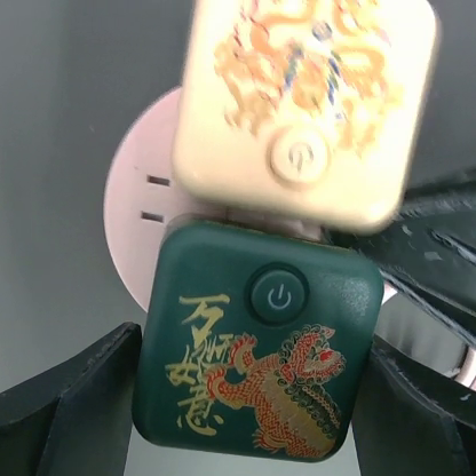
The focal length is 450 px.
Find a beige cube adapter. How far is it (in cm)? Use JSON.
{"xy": [303, 97], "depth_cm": 10.3}
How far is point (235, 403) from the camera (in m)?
0.113
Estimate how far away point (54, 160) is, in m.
0.179
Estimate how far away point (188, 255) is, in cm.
10.7
